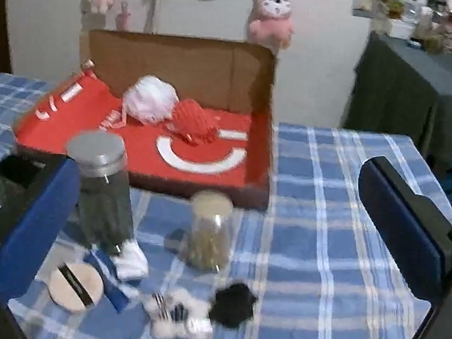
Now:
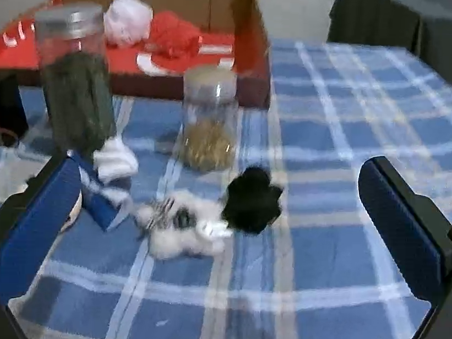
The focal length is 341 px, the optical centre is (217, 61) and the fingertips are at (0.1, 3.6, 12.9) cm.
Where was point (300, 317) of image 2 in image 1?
out of view
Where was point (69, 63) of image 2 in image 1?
[97, 188]
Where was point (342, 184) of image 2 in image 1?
[310, 296]
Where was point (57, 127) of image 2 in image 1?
[84, 223]
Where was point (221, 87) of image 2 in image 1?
[219, 215]
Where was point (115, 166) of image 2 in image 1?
[130, 270]
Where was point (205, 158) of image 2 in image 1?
[203, 261]
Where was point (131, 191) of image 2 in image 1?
[141, 287]
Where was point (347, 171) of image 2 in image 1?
[317, 285]
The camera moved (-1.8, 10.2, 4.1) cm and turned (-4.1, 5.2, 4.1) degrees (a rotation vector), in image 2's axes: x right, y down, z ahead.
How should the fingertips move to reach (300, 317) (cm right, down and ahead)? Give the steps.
Match in image 1: out of view, so can't triangulate
Estimated depth ≈ 14.2 cm
Right of the camera ≈ 4.5 cm
Down from the camera ≈ 13.9 cm
Offset = (right, down, depth) - fingertips = (4.5, 13.9, 14.2) - (0.1, 3.6, 12.9) = (4.4, 10.3, 1.3) cm
If I closed now, would that point be between the fingertips? no
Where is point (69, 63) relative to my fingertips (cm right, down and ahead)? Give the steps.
Match in image 1: (97, 188)
Lens distortion: too large to triangulate
Estimated depth ≈ 22.9 cm
Right of the camera ≈ -10.7 cm
Down from the camera ≈ 0.1 cm
Offset = (right, down, depth) - fingertips = (-10.7, 0.1, 22.9) - (0.1, 3.6, 12.9) = (-10.8, -3.5, 10.0) cm
If I closed now, would that point be between the fingertips? no
